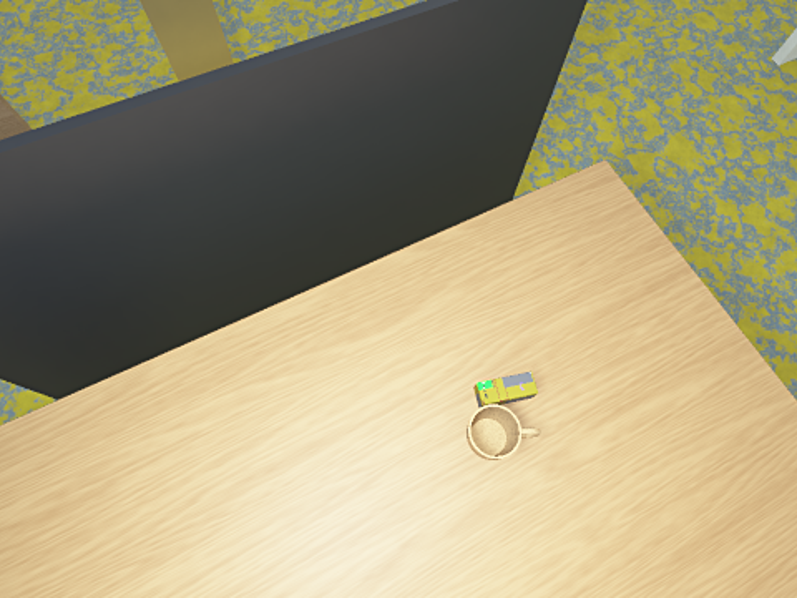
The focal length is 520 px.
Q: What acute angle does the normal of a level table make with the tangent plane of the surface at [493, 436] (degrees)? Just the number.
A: 89
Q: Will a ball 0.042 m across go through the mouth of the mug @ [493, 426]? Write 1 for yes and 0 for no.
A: 1
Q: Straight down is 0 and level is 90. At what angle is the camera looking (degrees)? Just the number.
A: 23
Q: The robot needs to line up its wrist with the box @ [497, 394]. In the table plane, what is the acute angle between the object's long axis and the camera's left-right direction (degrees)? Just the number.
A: 12
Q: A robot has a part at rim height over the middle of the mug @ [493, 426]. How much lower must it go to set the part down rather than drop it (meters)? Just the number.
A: 0.060
